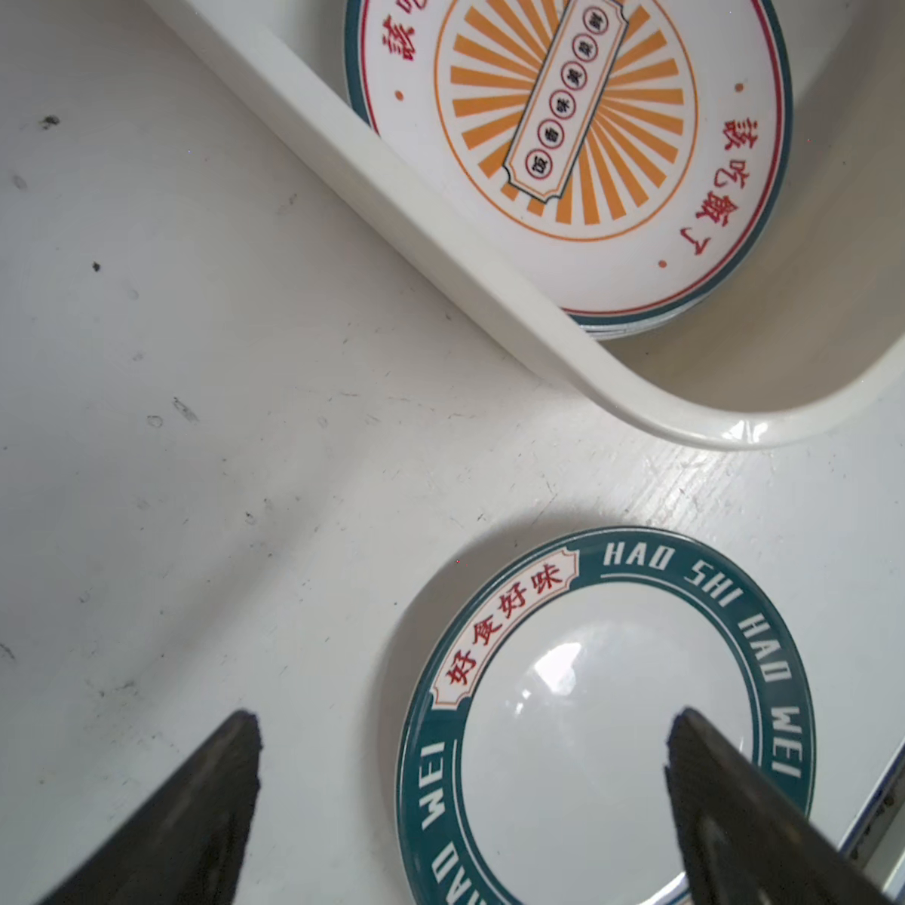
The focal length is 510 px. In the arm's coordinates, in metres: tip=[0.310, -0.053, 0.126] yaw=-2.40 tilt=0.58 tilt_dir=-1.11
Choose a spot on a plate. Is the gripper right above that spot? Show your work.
Plate: at (619, 630)
Spot straight below the gripper: (412, 599)
Error right in the picture ≈ 0.088 m
Error up in the picture ≈ -0.015 m
Picture right, in the arm's axes = (cos(yaw), sin(yaw)) = (cos(-2.40), sin(-2.40)) = (-0.737, -0.675)
Picture up, in the arm's axes = (-sin(yaw), cos(yaw)) = (0.675, -0.737)
Move = error right × picture right + error up × picture up = 0.088 × (-0.737, -0.675) + (-0.015) × (0.675, -0.737) = (-0.075, -0.048) m
Goal = tip + move = (0.310, -0.053) + (-0.075, -0.048) = (0.235, -0.101) m
Length of the move = √((-0.075)² + (-0.048)²) = 0.089 m
Lined up (within 0.02 m)? 0.089 ≥ 0.02, so no
